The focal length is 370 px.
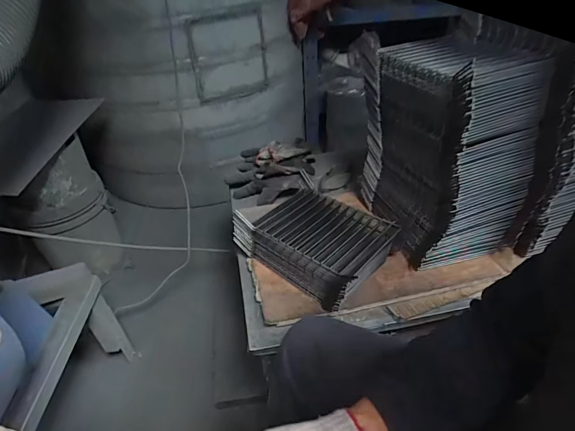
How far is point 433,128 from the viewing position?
0.673 meters

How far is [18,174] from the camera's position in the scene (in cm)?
138.8

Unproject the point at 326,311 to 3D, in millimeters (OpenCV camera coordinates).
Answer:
(73, 182, 702)

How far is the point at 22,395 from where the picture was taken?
2.348ft

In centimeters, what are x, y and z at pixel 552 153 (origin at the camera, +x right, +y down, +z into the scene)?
(49.3, -11.6, 69.2)

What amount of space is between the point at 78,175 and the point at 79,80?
0.428 m

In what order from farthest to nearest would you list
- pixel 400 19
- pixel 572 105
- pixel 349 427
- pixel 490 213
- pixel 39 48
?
pixel 400 19 → pixel 39 48 → pixel 490 213 → pixel 572 105 → pixel 349 427

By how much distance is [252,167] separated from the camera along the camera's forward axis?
1054 millimetres

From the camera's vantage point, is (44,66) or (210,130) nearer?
(44,66)

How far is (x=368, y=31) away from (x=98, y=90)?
1.612m

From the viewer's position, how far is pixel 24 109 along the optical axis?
134.0cm

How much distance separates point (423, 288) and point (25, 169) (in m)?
1.464

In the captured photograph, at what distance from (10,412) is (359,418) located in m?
0.677

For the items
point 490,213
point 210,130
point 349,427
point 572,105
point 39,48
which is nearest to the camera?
point 349,427

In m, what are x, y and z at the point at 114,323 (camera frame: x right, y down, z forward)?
(-0.526, 0.328, 1.128)

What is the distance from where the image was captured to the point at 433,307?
2.363ft

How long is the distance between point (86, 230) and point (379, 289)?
3.592 feet

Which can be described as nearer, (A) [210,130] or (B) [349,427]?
(B) [349,427]

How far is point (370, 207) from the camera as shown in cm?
97.7

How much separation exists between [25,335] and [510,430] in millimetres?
868

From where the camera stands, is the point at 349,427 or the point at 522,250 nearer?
the point at 349,427

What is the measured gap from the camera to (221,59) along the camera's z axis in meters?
1.563

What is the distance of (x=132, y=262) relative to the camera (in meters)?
1.475
